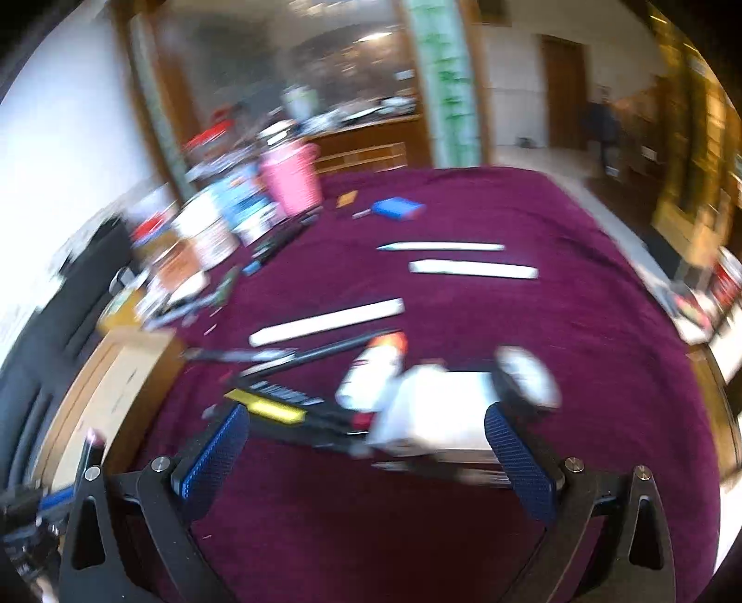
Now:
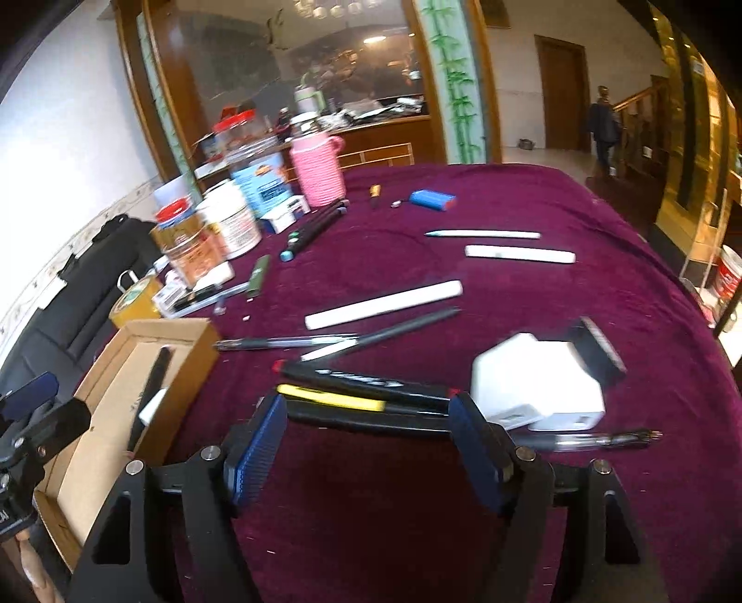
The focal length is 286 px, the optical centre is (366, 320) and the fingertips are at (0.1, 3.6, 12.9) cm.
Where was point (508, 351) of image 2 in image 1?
[415, 380]
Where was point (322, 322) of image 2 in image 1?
[265, 339]
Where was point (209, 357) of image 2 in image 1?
[174, 367]
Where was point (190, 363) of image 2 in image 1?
[155, 374]
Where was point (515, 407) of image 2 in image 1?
[405, 438]
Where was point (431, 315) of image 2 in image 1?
[367, 334]
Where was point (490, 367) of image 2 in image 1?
[400, 393]
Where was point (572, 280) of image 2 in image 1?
[522, 297]
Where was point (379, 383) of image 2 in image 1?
[299, 401]
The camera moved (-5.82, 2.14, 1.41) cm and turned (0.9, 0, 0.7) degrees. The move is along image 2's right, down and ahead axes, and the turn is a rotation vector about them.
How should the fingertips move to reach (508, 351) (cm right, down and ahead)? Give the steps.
Same point in image 1: (415, 380)
Lens distortion: too large to triangulate
Depth ≈ 16.4 cm
Right of the camera ≈ 8.9 cm
Down from the camera ≈ 2.0 cm
From the fingertips = (right, down, depth) - fingertips = (8.9, 2.0, 16.4) - (0.1, 3.6, 12.9) = (8.8, -1.6, 3.5) cm
Is that point where the fingertips would close? no
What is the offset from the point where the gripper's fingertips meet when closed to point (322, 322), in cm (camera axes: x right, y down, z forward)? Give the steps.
Same point in image 1: (265, 339)
Lens distortion: small
Without the rotation = (265, 339) rotated by (-0.9, 0, -0.7) degrees = (265, 345)
Parallax in x = 265 - 322 = -57 px
Pixels from centre = 265 - 366 = -101 px
Depth = (focal length * move right - pixels from centre * move ahead) / parallax = (286 * (-5.82) - (-101) * 1.41) / (-57) = (-1664.52 - (-142.41)) / (-57) = -1522.11 / (-57) = 26.7 cm
Right of the camera = (x - centre x) * depth / focal length = (322 - 366) * 26.7 / 286 = -4.1 cm
Down from the camera = (y - centre y) * depth / focal length = (322 - 320) * 26.7 / 286 = 0.2 cm
From the fingertips = (right, down, depth) - fingertips = (-4.1, 0.2, 26.7) - (0.1, 3.6, 12.9) = (-4.2, -3.4, 13.8) cm
Is that point where the fingertips would close? no
